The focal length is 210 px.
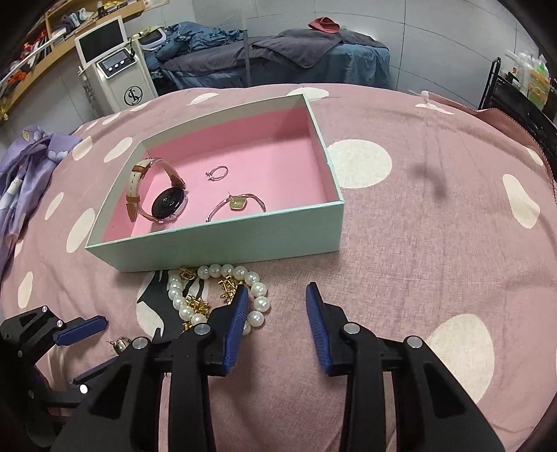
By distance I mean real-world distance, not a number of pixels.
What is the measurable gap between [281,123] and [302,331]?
0.196 meters

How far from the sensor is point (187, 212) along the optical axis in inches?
7.32

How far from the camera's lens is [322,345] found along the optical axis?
0.075m

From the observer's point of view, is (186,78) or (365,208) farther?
(186,78)

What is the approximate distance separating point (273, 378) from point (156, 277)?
121 mm

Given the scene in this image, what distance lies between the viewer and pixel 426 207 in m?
0.136

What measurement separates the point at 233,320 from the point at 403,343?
2.85 inches

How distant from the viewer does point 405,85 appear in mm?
821

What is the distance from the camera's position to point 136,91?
905mm

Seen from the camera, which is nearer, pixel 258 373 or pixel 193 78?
pixel 258 373

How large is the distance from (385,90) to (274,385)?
16.51 inches

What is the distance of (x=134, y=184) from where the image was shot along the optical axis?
144 millimetres

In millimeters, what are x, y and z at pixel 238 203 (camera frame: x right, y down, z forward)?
(-33, -25, 175)

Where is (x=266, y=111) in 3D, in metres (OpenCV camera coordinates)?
(-0.012, -0.125, 0.192)

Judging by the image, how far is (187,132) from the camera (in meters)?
0.203

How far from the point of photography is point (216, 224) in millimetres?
106

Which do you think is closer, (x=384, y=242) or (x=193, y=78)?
(x=384, y=242)

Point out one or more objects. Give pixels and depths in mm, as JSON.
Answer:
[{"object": "box", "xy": [244, 240], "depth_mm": 120}]
